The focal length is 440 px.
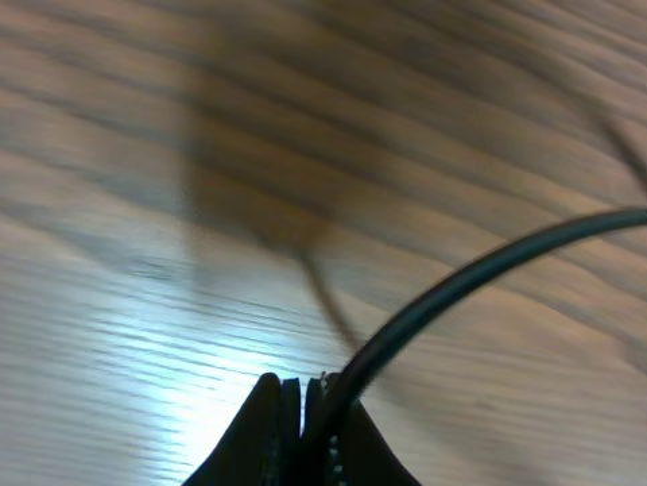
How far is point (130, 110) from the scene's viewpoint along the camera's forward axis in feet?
0.365

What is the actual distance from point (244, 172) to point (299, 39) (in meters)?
0.037

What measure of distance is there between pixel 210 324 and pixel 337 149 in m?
0.062

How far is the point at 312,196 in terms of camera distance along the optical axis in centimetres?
12.3

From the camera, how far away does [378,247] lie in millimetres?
130

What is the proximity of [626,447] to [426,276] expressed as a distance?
0.342ft

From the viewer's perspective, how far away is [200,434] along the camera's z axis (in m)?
0.136

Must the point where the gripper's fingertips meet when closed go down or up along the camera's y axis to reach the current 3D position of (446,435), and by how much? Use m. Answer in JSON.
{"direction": "down", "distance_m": 0.031}

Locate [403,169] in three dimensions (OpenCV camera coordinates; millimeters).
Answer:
(23, -21, 125)

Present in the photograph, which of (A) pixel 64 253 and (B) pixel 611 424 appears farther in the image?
(B) pixel 611 424

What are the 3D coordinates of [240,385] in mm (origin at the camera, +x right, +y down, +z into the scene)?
(-26, 44, 134)

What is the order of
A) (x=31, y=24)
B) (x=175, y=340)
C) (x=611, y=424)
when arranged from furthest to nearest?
1. (x=611, y=424)
2. (x=175, y=340)
3. (x=31, y=24)

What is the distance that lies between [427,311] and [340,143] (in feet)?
0.189

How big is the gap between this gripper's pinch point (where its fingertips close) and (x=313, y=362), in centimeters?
4.0

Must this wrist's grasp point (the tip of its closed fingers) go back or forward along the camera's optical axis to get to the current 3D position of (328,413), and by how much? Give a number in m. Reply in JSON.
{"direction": "back", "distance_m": 0.020}

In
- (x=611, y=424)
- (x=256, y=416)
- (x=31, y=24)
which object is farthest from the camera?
(x=611, y=424)

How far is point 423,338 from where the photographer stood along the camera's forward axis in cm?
13.9

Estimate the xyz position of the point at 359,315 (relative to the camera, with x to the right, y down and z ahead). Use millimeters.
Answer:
(11, 22, 134)

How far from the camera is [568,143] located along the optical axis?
13.1cm

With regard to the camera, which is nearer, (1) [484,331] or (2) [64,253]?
(2) [64,253]

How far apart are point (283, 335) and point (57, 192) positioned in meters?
0.074

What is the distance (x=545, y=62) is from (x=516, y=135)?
0.068 ft

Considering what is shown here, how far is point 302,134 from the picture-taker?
0.119 m

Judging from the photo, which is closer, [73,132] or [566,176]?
[73,132]

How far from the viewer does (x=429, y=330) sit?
0.454 feet

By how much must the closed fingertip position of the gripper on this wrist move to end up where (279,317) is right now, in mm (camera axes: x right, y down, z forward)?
(-8, -11, 35)

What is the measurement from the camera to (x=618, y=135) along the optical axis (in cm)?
13.2
